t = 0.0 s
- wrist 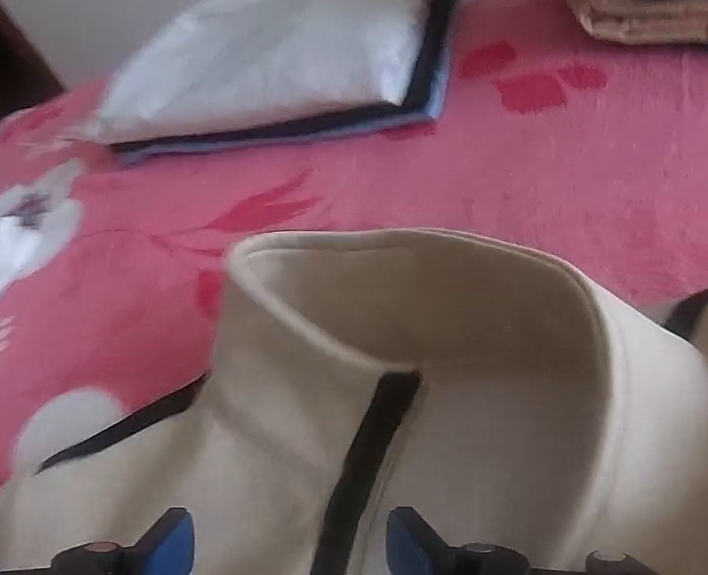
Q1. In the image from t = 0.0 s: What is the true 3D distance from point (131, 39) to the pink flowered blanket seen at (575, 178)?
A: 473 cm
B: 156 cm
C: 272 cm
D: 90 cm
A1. B

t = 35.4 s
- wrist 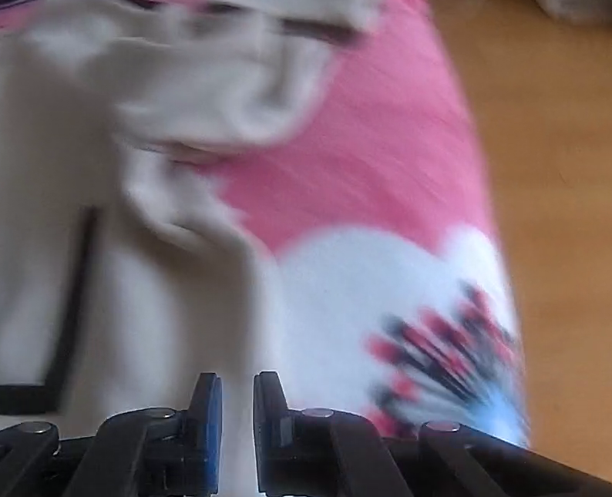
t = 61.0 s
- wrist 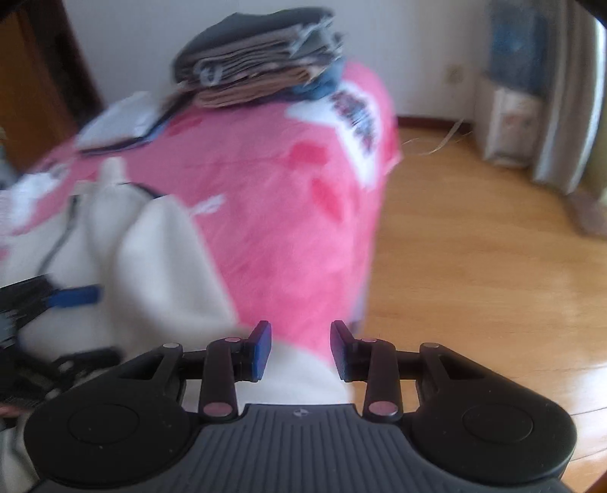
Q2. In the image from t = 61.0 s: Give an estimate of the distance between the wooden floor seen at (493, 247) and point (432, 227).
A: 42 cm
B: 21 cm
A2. B

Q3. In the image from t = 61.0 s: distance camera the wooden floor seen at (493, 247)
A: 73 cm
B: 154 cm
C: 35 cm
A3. A

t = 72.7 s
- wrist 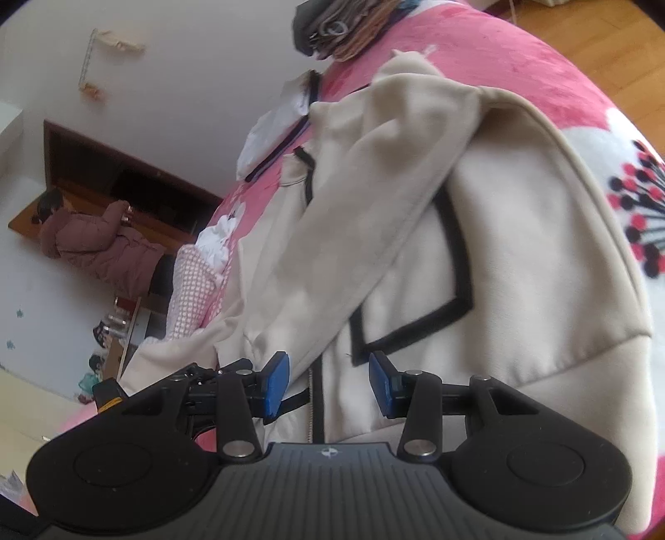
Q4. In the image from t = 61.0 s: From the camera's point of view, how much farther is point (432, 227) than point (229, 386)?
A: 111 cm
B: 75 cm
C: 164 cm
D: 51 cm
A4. B

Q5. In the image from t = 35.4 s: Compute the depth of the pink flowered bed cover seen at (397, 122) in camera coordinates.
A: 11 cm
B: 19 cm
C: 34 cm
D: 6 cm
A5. C

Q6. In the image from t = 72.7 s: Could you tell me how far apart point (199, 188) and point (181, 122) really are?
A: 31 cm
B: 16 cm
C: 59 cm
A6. C

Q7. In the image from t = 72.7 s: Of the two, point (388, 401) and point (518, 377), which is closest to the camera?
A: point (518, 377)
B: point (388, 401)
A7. B

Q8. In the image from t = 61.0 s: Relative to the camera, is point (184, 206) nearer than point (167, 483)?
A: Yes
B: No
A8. B

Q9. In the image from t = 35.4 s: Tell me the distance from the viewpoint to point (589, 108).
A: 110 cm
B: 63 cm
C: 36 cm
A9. A

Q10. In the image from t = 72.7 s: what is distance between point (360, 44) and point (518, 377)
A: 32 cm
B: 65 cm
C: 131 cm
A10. B

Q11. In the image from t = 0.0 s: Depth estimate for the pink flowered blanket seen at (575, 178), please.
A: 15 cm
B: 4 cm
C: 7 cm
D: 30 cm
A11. D

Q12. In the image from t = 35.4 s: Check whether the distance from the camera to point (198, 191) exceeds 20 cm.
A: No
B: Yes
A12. B

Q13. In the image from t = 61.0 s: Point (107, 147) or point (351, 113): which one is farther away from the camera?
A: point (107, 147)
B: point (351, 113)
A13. A

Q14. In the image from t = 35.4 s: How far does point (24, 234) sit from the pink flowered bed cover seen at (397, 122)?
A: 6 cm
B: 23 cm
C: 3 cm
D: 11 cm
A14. B

